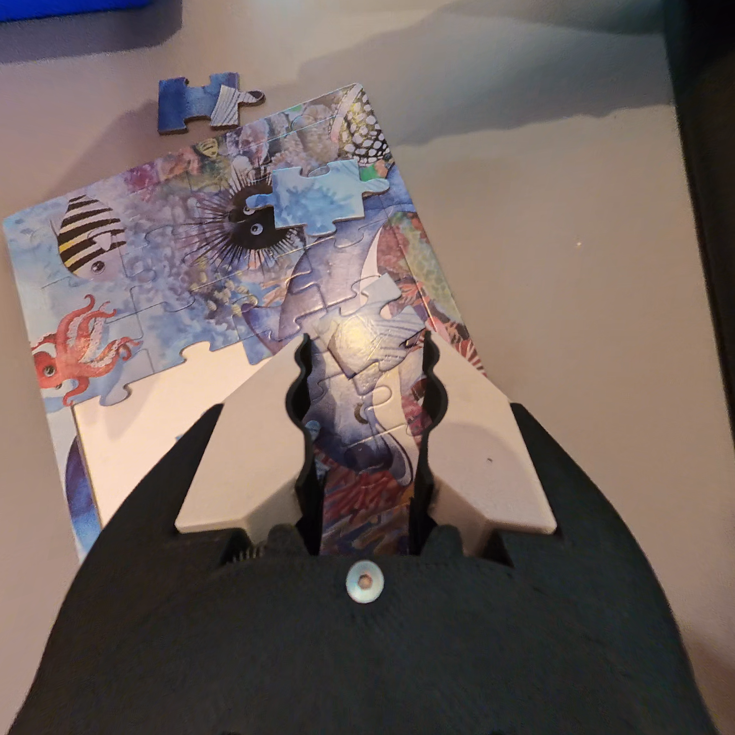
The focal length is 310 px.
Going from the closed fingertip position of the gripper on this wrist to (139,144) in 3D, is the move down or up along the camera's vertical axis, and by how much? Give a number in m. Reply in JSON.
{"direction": "up", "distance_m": 0.111}

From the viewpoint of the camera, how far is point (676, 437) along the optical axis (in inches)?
5.61

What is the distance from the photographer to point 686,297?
150mm

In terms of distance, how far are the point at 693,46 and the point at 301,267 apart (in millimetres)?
233

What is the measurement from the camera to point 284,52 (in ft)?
0.58

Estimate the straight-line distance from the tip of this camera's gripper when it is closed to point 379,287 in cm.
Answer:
2.7

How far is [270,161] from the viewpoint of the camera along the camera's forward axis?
0.17 metres

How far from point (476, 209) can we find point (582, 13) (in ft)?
0.43

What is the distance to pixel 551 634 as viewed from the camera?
4.4cm

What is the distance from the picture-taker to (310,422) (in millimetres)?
150

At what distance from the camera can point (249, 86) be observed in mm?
176

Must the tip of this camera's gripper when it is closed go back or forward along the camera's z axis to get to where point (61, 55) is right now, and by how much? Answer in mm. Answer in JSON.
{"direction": "forward", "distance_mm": 33}

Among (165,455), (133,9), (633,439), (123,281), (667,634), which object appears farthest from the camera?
(133,9)

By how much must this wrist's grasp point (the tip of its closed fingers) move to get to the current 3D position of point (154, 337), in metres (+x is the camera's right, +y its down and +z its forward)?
(-0.111, 0.000, 0.009)

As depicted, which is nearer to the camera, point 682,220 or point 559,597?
point 559,597

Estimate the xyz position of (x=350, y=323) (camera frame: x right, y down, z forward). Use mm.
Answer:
(-8, -22, 156)

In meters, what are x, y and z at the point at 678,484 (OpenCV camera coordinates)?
(0.141, 0.053, 0.140)

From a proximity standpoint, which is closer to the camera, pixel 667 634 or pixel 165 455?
pixel 667 634

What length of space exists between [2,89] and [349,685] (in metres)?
0.33

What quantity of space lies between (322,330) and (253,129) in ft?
0.40

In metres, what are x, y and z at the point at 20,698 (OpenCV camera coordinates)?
(-0.160, 0.153, 0.142)

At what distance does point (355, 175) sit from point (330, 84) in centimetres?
5.9

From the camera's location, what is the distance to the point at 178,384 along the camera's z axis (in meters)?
0.16

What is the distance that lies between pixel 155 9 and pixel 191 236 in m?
0.15

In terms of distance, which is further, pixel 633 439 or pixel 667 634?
pixel 633 439

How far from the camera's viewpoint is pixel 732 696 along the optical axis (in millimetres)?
129

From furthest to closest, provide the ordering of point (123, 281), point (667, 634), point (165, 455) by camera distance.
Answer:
point (123, 281), point (165, 455), point (667, 634)
